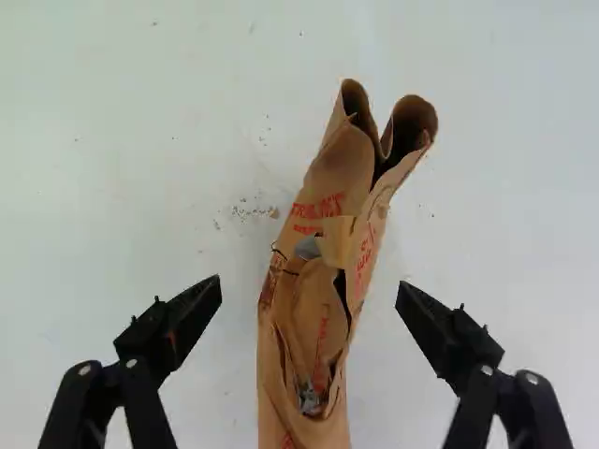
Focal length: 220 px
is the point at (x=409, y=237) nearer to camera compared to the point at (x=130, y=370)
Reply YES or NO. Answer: NO
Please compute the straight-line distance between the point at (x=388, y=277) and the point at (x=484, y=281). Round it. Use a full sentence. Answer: The point at (x=388, y=277) and the point at (x=484, y=281) sit about 21 centimetres from each other.
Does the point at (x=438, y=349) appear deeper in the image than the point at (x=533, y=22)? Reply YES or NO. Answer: NO
